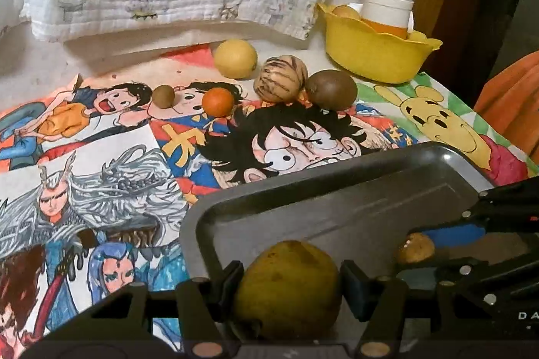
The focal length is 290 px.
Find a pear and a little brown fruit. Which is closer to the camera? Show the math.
Pear: at (288, 288), depth ≈ 11.4 cm
Little brown fruit: at (162, 96), depth ≈ 27.6 cm
Comparison: 11.4 < 27.6
Closer to the camera: pear
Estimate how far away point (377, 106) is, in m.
0.372
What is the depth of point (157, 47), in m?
0.316
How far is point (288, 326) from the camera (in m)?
0.105
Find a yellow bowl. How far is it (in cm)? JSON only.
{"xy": [377, 50], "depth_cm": 36.9}
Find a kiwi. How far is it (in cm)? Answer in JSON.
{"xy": [330, 89], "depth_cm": 31.1}
